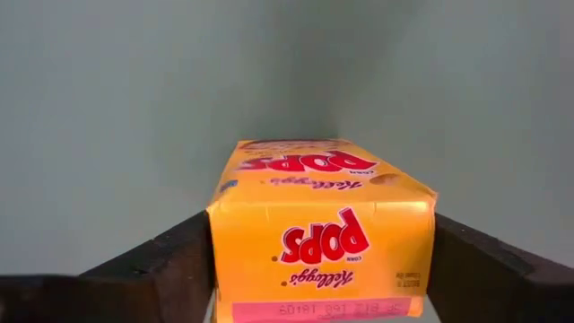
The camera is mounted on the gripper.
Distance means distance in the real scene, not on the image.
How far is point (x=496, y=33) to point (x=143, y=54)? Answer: 24.0 cm
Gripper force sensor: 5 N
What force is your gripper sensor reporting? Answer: The gripper force sensor reports 5 N.
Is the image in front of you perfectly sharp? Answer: No, the image is somewhat soft and low in detail.
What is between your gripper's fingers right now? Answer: A Kellogg's Corn Pops box
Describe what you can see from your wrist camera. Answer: A small orange-yellow Kellogg's Corn Pops box is in the lower middle of the view, with its printed lettering appearing upside down. Dark gripper fingers reach in from both sides of it. The background is a plain, grey-green surface.
